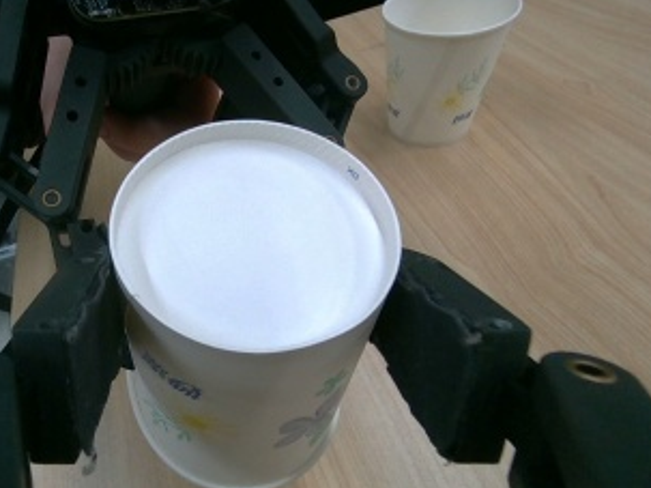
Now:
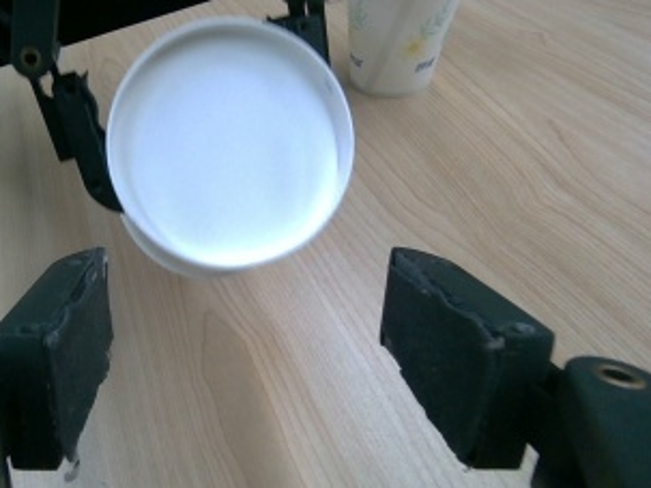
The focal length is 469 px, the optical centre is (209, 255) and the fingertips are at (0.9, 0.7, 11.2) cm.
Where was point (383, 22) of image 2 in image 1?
[420, 78]
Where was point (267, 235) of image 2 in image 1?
[298, 321]
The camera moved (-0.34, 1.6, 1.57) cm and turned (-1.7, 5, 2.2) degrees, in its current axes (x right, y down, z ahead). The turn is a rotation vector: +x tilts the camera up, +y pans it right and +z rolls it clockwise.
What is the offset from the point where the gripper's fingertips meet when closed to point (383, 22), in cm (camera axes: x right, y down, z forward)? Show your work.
Same point in image 1: (420, 78)
Lens distortion: small
Without the rotation = (420, 78) rotated by (1.7, -5, -2.2) degrees = (368, 61)
Disparity in y = 61 - 22 = 39 px
Pixels from centre = 61 - 255 = -194 px
Depth = (focal length * move down - pixels from centre * move ahead) / disparity = (469 * 1.6 - (-194) * 1.57) / 39 = (750.4 - (-304.58)) / 39 = 1054.98 / 39 = 27.1 cm
Right of the camera = (x - centre x) * depth / focal length = (383 - 209) * 27.1 / 469 = 10.1 cm
Down from the camera = (y - centre y) * depth / focal length = (22 - 255) * 27.1 / 469 = -13.5 cm
From the fingertips = (right, down, depth) - fingertips = (10.1, -13.5, 27.1) - (0.9, 0.7, 11.2) = (9.2, -14.2, 15.9) cm
Between the fingers? no
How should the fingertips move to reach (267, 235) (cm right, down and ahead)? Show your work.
Same point in image 1: (298, 321)
Lens distortion: small
Without the rotation = (298, 321) rotated by (1.7, -5, -2.2) degrees = (258, 303)
Disparity in y = 303 - 235 = 68 px
Pixels from centre = 303 - 255 = 48 px
Depth = (focal length * move down - pixels from centre * move ahead) / disparity = (469 * 1.6 - 48 * 1.57) / 68 = (750.4 - 75.36) / 68 = 675.04 / 68 = 9.9 cm
Right of the camera = (x - centre x) * depth / focal length = (267 - 209) * 9.9 / 469 = 1.2 cm
Down from the camera = (y - centre y) * depth / focal length = (235 - 255) * 9.9 / 469 = -0.4 cm
From the fingertips = (right, down, depth) - fingertips = (1.2, -0.4, 9.9) - (0.9, 0.7, 11.2) = (0.3, -1.1, -1.3) cm
Between the fingers? maybe
